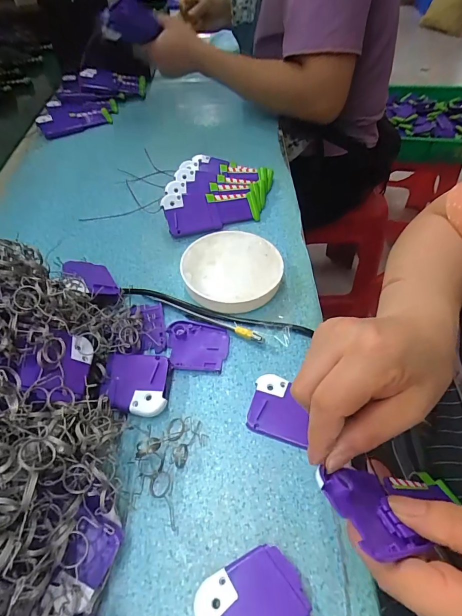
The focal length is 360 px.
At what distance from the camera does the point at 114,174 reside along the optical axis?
53.2cm

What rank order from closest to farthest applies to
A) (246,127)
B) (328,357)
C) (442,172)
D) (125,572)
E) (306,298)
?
(328,357) → (125,572) → (306,298) → (246,127) → (442,172)

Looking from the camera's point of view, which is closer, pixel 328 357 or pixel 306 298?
pixel 328 357

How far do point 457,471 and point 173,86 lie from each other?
75.8 cm

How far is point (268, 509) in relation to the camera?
263mm

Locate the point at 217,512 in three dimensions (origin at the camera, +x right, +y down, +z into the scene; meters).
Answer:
(-0.010, 0.149, 0.262)

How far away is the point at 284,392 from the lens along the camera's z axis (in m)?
0.31

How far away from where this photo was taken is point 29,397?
0.25 m

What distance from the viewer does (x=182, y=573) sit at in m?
0.24

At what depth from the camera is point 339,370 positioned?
0.20 meters

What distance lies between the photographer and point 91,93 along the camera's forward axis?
2.139ft

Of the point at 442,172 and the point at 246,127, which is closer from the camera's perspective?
the point at 246,127

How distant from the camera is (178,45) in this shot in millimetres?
596

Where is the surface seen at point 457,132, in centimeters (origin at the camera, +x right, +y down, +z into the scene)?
(68.0, -52.7, 107.7)

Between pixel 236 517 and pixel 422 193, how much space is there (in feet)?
5.12

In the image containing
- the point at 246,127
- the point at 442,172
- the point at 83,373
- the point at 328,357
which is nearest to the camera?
the point at 328,357

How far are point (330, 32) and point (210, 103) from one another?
0.837 feet

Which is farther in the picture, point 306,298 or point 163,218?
point 163,218

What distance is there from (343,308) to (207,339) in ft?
2.54

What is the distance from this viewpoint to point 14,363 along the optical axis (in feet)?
0.82

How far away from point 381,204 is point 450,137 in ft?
1.34

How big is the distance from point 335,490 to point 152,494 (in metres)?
0.14

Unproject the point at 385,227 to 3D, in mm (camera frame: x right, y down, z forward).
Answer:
(396, -206, 920)
